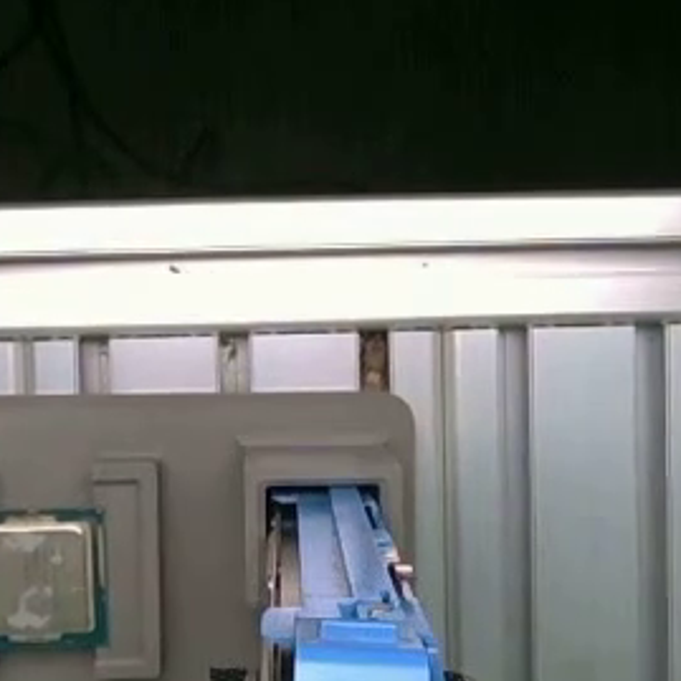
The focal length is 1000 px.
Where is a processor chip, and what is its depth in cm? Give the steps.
Position in the image: (34, 560)
Opposite edges: (33, 513), (37, 644)
Apparent span = √((37 − 33)² + (644 − 513)²) = 131 px
Actual span ≈ 3.6 cm
Distance from the camera = focal length × actual span ÷ apparent span = 1000 × 3.6 ÷ 131 = 27.5 cm
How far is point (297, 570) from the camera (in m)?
0.194
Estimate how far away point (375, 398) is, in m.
0.283
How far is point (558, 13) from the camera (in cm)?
113.2
